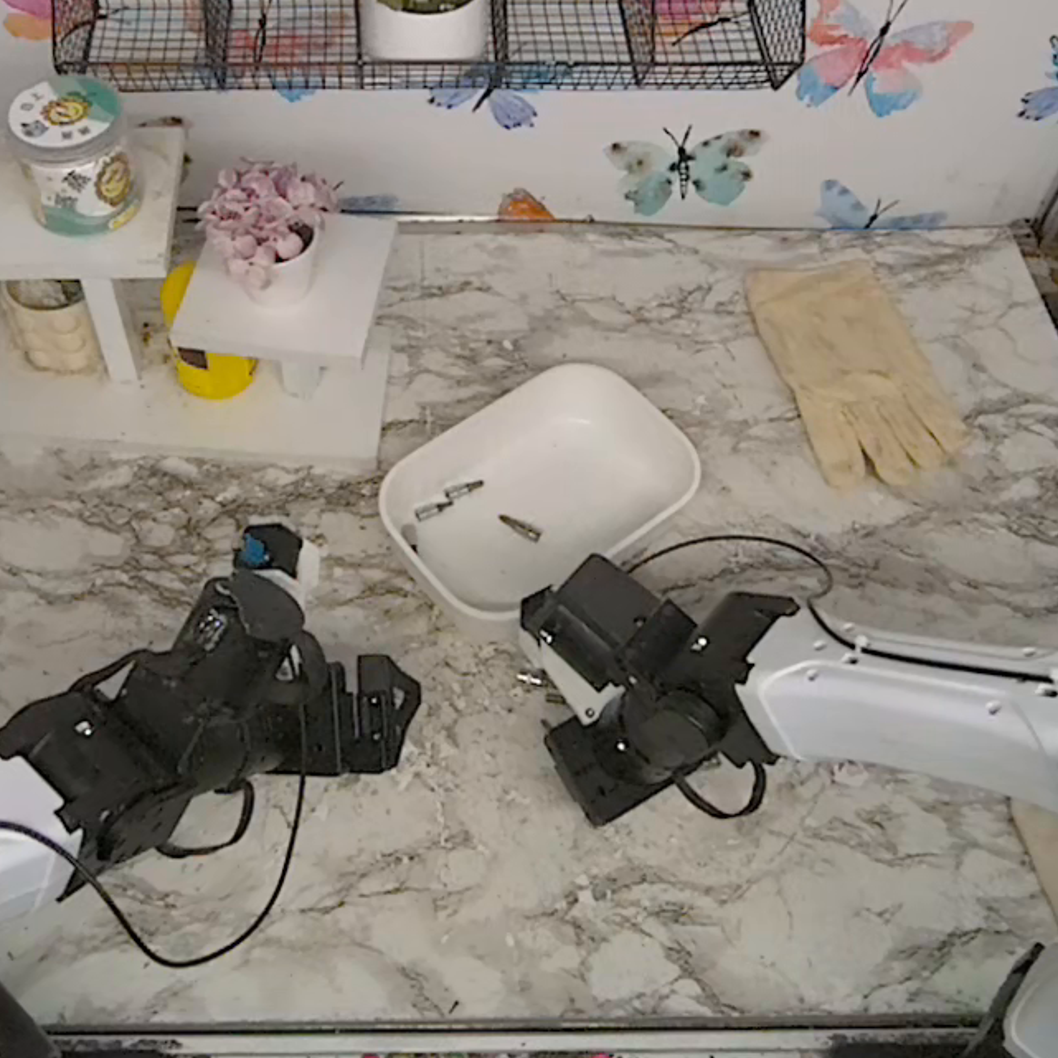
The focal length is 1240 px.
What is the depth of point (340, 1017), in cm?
79.3
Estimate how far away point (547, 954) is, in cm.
81.9
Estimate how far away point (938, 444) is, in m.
1.062
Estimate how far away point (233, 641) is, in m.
0.621
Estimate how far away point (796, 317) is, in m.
1.158
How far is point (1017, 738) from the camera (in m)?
0.504
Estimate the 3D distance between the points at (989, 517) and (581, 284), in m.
0.409
